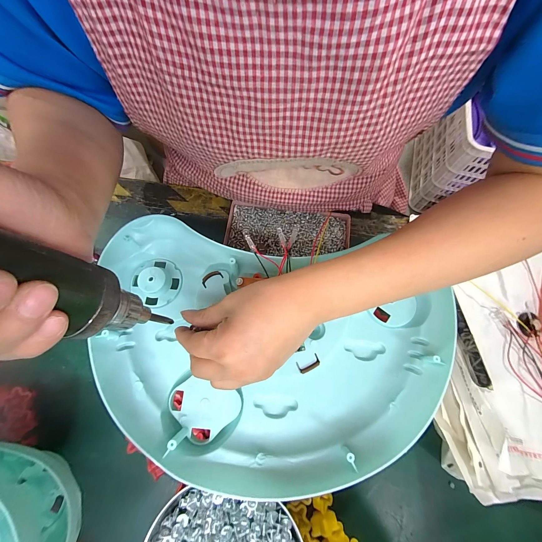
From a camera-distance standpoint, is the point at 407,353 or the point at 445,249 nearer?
the point at 445,249

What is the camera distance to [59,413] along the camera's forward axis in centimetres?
25.7

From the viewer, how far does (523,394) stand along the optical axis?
265 mm

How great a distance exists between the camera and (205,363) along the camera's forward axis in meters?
0.18

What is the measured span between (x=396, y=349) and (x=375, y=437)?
8.3cm

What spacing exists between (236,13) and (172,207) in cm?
26.0

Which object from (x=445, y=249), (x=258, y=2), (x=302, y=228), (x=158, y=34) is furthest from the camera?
(x=302, y=228)

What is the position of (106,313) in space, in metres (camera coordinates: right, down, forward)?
(-0.090, 0.024, 0.134)

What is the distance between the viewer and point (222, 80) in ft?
0.47

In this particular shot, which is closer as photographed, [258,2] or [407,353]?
[258,2]

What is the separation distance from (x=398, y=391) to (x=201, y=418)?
0.600 feet

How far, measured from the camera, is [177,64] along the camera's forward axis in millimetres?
145

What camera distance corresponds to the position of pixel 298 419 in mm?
227

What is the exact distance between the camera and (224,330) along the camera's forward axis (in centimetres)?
16.7

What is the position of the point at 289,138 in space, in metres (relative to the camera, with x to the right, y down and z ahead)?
(0.012, -0.090, 0.167)

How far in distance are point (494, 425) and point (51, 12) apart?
0.46 meters

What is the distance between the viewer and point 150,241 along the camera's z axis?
0.26 meters

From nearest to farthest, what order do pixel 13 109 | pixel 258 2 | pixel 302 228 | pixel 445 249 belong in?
pixel 258 2
pixel 445 249
pixel 13 109
pixel 302 228

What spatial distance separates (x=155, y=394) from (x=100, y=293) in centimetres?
13.8

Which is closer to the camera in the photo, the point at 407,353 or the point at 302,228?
the point at 407,353

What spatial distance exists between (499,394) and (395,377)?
0.14 m

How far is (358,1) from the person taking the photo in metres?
0.10

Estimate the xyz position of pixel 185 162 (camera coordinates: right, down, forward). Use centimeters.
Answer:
(-10.3, -13.0, 29.4)
